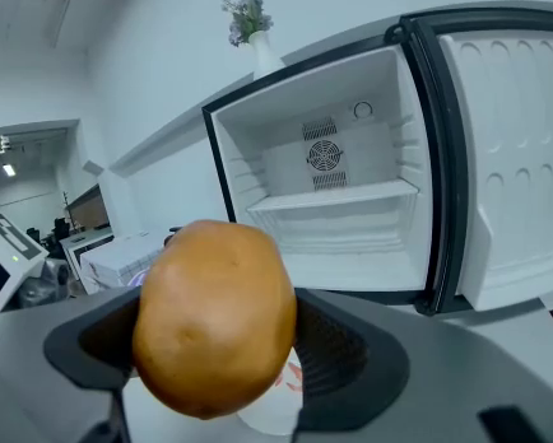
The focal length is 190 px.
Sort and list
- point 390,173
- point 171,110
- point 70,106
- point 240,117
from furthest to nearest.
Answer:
point 70,106 → point 171,110 → point 390,173 → point 240,117

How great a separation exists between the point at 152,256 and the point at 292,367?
0.966 meters

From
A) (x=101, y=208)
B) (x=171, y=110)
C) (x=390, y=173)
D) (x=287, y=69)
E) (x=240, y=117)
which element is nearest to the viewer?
(x=287, y=69)

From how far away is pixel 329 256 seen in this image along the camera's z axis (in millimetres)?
521

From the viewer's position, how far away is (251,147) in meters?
0.506

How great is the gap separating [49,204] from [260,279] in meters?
6.268

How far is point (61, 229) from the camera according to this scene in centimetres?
255.1

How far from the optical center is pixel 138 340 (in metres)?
0.055

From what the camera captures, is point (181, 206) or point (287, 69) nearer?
point (287, 69)

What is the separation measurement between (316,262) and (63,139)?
4.920 metres

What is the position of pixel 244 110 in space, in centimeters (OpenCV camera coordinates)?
(-6.3, -24.9, 38.4)

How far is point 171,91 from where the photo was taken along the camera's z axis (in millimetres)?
871

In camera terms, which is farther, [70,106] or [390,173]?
[70,106]

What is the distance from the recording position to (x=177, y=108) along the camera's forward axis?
0.901m

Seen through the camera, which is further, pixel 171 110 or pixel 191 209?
pixel 191 209

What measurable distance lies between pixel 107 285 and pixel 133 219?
3.755ft

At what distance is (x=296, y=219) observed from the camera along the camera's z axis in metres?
0.620

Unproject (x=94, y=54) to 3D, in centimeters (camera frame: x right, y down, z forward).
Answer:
(-189.9, -188.4, 102.3)

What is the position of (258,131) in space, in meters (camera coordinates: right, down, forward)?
(-0.047, -0.269, 0.542)

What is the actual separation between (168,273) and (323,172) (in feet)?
1.745

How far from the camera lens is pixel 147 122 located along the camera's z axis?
40.87 inches

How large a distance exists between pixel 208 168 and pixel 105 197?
5.239 ft

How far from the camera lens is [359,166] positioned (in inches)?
19.79
